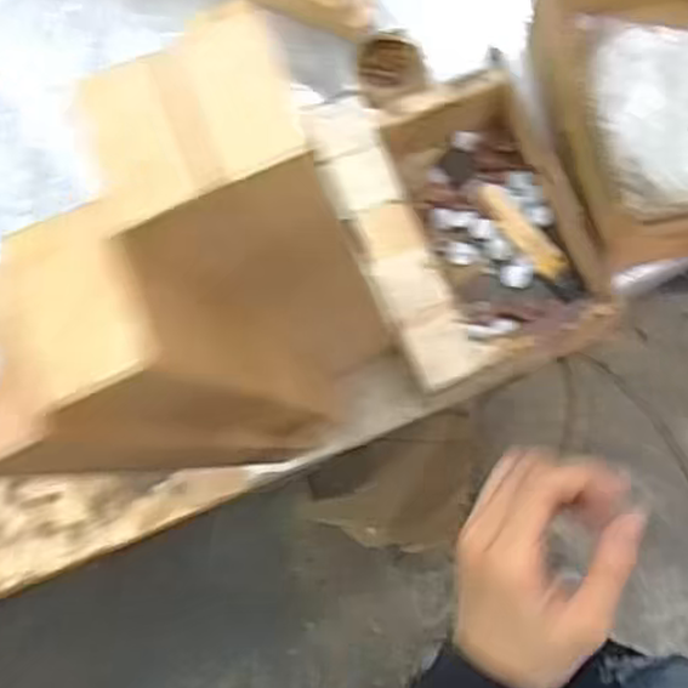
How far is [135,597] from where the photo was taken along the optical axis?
4.580 feet

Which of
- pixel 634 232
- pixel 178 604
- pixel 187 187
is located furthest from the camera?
pixel 178 604

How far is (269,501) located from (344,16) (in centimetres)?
84.9

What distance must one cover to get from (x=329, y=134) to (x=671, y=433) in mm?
1030

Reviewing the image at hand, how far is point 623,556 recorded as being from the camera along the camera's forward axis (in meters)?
0.40

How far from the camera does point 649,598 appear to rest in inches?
54.04

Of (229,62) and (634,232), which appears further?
(634,232)

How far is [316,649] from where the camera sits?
1386 millimetres

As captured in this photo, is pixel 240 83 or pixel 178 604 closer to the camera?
pixel 240 83

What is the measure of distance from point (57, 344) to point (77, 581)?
1.29 m

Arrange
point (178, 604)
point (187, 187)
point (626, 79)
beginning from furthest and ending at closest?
point (178, 604) → point (626, 79) → point (187, 187)

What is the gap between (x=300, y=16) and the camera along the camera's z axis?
0.74m

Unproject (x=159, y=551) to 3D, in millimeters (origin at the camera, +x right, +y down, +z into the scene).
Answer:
(-272, 310, 1397)

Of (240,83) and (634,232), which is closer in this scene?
(240,83)

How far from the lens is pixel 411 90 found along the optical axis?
0.66 m

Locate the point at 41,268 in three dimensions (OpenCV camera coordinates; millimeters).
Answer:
(-71, -19, 215)

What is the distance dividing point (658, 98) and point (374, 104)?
0.22 meters

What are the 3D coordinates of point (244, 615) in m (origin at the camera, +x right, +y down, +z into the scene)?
(-0.143, 0.409, 1.388)

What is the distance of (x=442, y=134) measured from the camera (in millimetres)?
710

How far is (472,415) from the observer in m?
1.42

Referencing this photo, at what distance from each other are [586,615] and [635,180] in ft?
1.12

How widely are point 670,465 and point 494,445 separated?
294mm

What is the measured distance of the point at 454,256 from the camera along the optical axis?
26.48 inches
